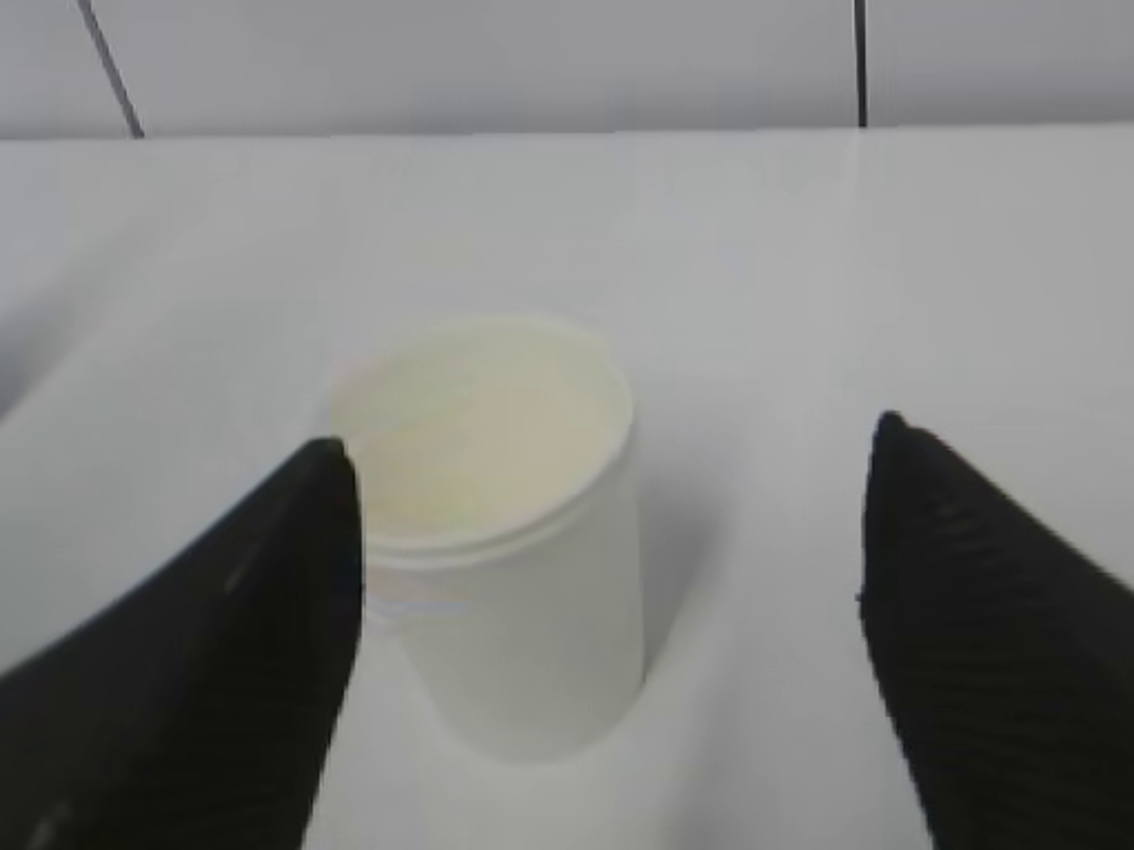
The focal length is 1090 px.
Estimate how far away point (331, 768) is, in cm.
26.5
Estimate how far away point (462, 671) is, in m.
0.23
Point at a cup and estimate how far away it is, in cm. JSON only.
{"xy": [495, 538], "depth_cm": 20.8}
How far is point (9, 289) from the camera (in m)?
0.49
